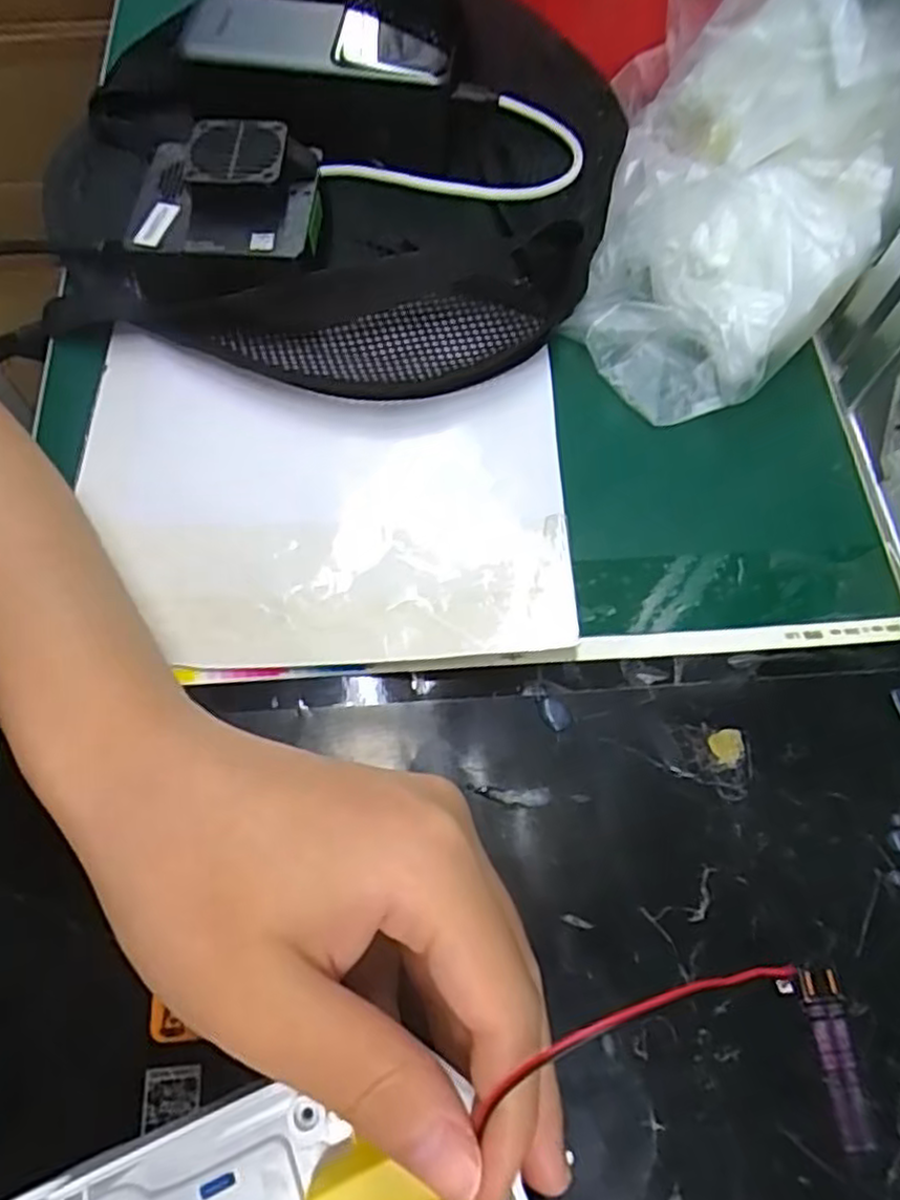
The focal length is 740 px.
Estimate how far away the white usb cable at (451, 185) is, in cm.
32.6
